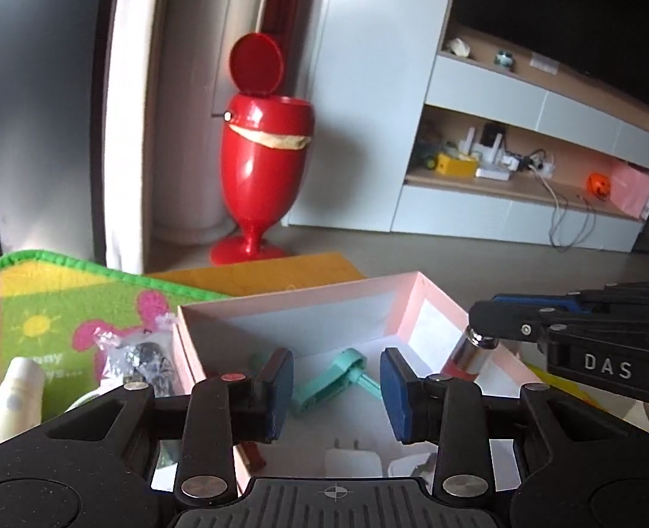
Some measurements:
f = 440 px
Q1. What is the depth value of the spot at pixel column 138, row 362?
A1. From where the picture was taken, the spot at pixel column 138, row 362 is about 27.2 centimeters away.

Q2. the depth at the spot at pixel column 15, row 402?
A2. The image puts the spot at pixel column 15, row 402 at a depth of 21.2 centimeters.

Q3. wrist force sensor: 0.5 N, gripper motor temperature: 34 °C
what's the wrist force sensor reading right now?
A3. the wrist force sensor reads 0.5 N.

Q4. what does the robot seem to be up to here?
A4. picking items from a box

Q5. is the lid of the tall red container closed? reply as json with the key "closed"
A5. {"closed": false}

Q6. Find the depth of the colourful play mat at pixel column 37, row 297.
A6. From where the picture was taken, the colourful play mat at pixel column 37, row 297 is about 32.8 centimeters away.

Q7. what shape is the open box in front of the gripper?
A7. it's rectangular.

